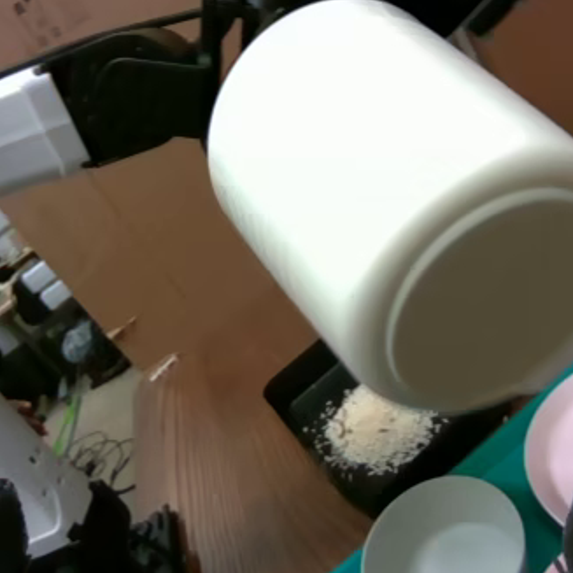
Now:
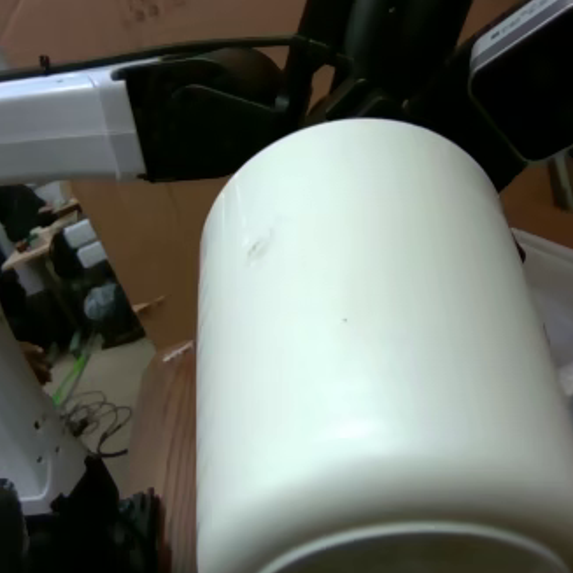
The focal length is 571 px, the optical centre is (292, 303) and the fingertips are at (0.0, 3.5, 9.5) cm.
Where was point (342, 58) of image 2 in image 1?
[250, 8]
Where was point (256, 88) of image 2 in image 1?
[177, 54]
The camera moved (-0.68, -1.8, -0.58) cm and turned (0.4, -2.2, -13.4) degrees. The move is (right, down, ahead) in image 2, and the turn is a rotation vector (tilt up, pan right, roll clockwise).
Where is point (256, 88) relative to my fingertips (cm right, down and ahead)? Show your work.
In image 1: (177, 54)
Lens distortion: small
Without the rotation = (177, 54) rotated by (-0.4, 2.2, 13.4) degrees = (259, 43)
Parallax in y = 43 - 88 = -45 px
Pixels from centre = 43 - 303 = -260 px
Depth = (focal length * move down - pixels from centre * move ahead) / parallax = (571 * (-1.8) - (-260) * (-0.58)) / (-45) = (-1027.8 - 150.8) / (-45) = -1178.6 / (-45) = 26.2 cm
Right of the camera = (x - centre x) * depth / focal length = (256 - 292) * 26.2 / 571 = -1.7 cm
Down from the camera = (y - centre y) * depth / focal length = (88 - 303) * 26.2 / 571 = -9.9 cm
Offset = (right, down, depth) - fingertips = (-1.7, -9.9, 26.2) - (0.0, 3.5, 9.5) = (-1.7, -13.4, 16.7) cm
Between the fingers? no
